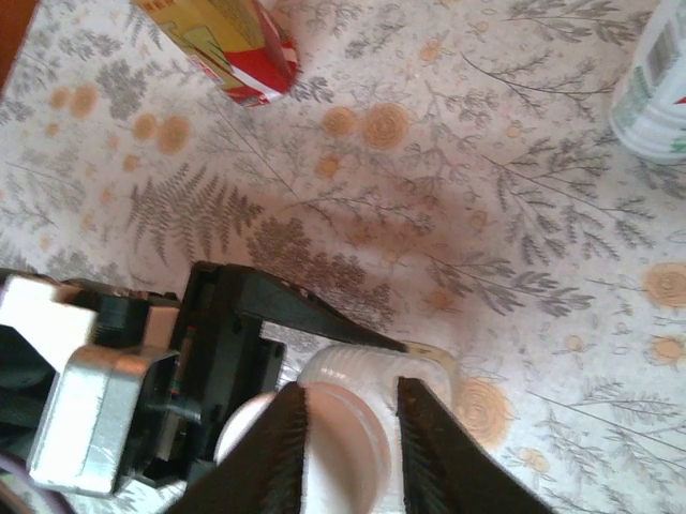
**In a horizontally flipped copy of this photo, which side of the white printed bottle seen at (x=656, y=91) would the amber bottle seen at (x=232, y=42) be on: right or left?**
Right

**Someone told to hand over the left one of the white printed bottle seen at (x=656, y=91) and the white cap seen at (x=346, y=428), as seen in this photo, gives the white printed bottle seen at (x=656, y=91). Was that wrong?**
Yes

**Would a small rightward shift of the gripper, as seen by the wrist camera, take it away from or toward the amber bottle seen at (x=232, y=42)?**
Away from

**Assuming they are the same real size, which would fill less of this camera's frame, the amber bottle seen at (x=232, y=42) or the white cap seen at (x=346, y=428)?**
The amber bottle

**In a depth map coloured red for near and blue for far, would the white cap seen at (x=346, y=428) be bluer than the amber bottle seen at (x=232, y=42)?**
No

